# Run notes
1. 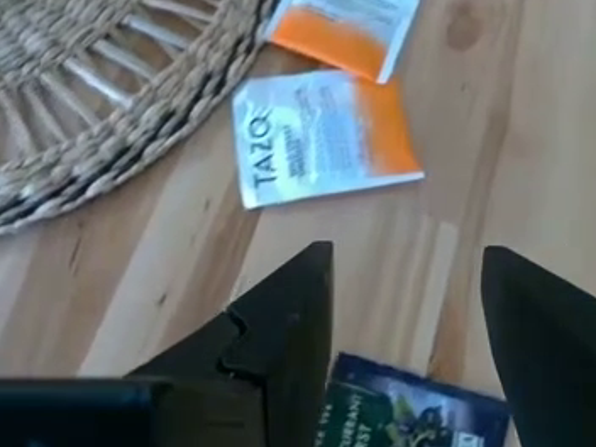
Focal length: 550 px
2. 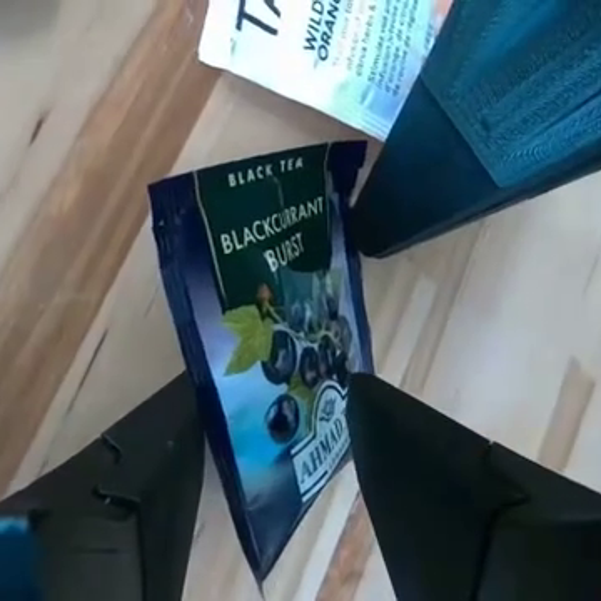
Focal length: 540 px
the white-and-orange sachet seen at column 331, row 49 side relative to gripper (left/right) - Right
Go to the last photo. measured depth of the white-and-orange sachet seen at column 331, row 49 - 117 mm
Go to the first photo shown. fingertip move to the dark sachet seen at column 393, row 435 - Left 1 mm, then down 112 mm, then forward 70 mm
